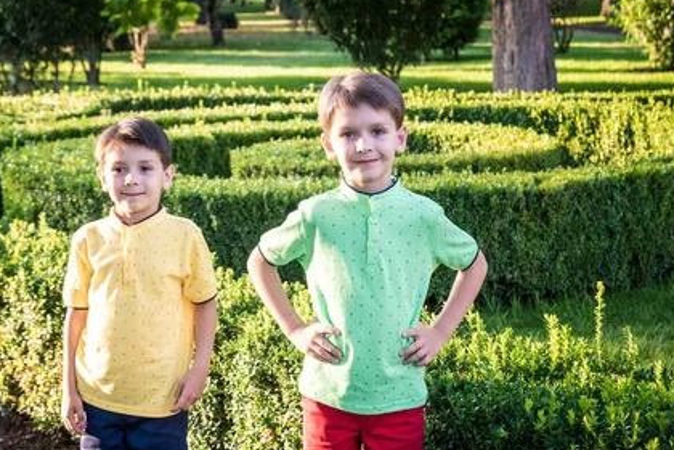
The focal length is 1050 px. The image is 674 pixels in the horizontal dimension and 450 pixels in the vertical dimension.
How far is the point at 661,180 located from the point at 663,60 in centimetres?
1422

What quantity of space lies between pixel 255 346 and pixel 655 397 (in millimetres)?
1445

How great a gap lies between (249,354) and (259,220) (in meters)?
2.84

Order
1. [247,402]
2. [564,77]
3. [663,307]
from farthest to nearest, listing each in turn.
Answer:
[564,77] → [663,307] → [247,402]

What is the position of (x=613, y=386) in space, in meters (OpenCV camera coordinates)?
(0.88, 0.51, 3.38)

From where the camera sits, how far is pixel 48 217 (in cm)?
750

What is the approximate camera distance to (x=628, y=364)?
3.85 metres

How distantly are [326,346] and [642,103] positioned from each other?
8396mm

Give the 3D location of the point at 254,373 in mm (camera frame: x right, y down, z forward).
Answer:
(-308, 552, 3918)

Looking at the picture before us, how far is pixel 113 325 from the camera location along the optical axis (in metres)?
3.30

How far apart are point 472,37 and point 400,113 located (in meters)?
25.0

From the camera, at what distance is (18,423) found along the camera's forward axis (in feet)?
17.7

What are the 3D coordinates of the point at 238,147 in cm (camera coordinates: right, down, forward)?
(-88, -69, 932)

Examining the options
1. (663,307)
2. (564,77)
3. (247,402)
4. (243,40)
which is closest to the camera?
(247,402)

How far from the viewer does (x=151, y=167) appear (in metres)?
3.32

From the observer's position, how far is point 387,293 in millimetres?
3048

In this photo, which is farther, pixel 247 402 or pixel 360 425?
pixel 247 402

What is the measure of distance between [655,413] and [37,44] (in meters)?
16.1

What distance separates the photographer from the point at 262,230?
6.74 metres

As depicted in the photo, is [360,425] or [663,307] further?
[663,307]

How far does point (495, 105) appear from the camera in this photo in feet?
35.8

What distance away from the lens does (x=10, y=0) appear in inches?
681
